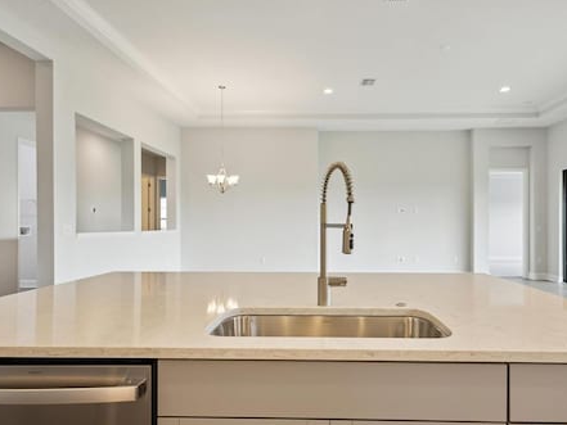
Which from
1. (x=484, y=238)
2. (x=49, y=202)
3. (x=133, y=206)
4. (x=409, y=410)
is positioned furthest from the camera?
(x=484, y=238)

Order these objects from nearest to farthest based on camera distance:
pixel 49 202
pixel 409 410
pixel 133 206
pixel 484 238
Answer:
pixel 409 410 < pixel 49 202 < pixel 133 206 < pixel 484 238

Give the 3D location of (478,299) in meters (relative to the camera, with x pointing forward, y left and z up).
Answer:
(1.50, -0.70, -0.31)

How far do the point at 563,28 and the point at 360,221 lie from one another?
4.83 meters

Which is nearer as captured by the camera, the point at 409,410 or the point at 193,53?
the point at 409,410

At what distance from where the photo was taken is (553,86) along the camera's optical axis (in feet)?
19.5

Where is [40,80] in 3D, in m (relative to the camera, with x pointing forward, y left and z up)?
(4.56, 2.37, 1.29)

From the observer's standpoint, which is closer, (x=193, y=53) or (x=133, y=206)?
(x=193, y=53)

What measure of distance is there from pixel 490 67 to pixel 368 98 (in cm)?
186

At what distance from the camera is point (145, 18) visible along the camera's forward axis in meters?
4.19

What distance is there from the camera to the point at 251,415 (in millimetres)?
958

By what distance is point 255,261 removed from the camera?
8.05m

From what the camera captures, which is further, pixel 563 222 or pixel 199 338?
pixel 563 222

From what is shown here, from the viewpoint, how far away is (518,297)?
1544 mm

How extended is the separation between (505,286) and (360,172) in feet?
22.2

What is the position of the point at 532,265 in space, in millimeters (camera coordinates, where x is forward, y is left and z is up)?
(7926, -4719, -997)

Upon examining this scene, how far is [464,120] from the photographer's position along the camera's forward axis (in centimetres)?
742

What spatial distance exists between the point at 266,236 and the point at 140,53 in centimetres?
395

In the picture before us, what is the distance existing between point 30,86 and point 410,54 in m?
4.30

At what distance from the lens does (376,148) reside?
847 cm

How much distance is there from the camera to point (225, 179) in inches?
271

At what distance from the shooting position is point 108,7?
4.00 m

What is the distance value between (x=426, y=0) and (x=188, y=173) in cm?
561
